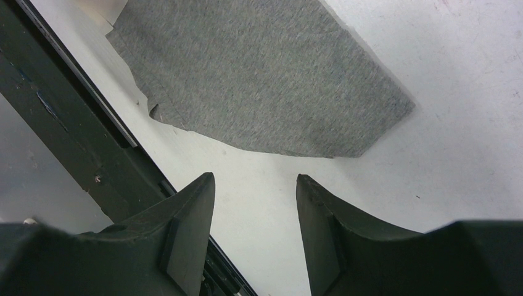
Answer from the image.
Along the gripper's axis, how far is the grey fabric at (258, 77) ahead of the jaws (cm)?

9.7 cm.

